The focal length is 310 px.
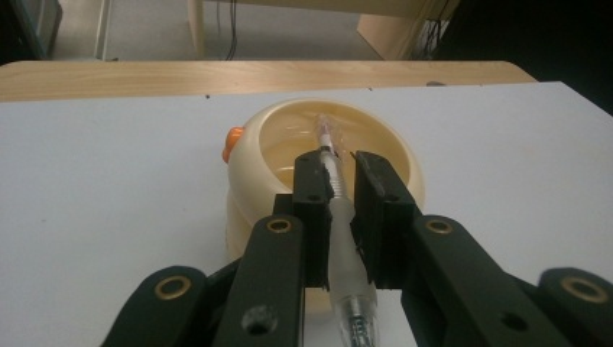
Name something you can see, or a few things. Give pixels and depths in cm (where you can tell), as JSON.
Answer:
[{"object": "clear plastic pen", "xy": [337, 217]}, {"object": "orange knob", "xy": [233, 136], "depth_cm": 15.9}, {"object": "cream round ribbed cup", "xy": [252, 195], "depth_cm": 14.2}]

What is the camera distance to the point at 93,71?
349 mm

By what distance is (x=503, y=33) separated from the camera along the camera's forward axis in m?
1.11

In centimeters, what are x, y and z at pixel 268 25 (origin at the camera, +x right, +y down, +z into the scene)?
(-23.6, -91.1, 191.7)

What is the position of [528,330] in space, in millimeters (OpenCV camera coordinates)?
(34, 24, 48)

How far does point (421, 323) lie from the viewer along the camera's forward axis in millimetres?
71

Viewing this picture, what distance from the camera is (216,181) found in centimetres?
25.4

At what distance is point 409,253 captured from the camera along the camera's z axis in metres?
0.08

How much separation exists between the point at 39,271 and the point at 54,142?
114 millimetres

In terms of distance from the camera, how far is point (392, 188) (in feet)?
0.28

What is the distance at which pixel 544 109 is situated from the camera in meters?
0.46

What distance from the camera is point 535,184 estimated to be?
334 mm

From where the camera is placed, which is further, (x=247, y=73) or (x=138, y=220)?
(x=247, y=73)

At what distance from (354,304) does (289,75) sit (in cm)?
38.2

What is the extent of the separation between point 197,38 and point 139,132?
148.1cm

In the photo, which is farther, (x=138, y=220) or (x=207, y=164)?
(x=207, y=164)

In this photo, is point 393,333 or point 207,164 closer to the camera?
point 393,333
